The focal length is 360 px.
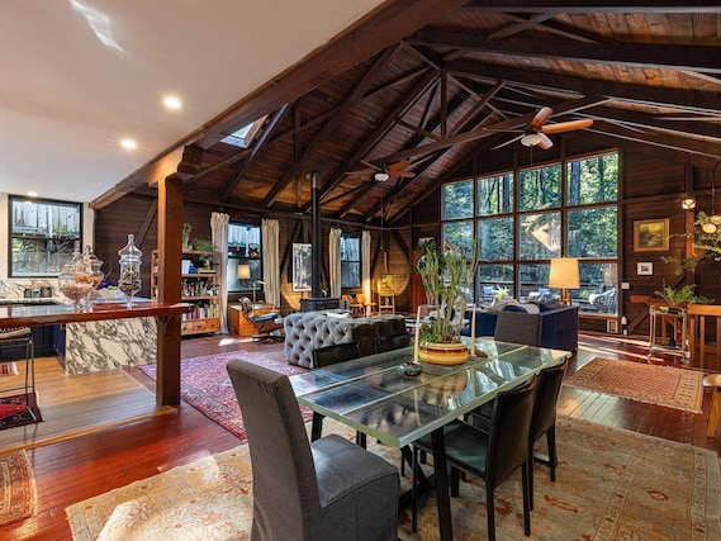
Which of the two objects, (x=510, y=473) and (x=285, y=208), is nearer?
(x=510, y=473)

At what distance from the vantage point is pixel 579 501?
207 cm

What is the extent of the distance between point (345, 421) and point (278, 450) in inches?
12.7

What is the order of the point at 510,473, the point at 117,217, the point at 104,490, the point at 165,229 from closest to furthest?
1. the point at 510,473
2. the point at 104,490
3. the point at 165,229
4. the point at 117,217

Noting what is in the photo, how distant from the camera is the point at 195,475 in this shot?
7.59 feet

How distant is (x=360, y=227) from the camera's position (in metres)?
10.8

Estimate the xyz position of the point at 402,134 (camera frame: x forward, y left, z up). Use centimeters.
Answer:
(841, -97, 314)

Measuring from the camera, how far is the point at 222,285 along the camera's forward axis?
7402 millimetres

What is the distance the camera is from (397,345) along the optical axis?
9.60ft

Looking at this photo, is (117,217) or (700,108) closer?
(700,108)

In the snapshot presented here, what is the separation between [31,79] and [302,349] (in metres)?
3.63

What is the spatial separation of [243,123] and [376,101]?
4960 mm

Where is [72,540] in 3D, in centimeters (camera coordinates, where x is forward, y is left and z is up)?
(175, 139, -131)

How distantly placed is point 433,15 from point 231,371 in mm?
1679

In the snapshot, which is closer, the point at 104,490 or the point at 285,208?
the point at 104,490

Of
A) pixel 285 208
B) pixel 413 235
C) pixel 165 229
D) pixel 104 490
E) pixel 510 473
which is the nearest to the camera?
pixel 510 473

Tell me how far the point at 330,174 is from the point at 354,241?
270 centimetres

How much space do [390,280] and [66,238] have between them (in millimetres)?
7573

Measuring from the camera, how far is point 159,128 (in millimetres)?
3033

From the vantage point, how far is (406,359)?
2.51 meters

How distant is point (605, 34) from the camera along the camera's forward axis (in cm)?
362

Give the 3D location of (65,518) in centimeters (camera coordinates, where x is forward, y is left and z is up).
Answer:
(192, 156, -131)

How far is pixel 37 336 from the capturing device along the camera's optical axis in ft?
17.5
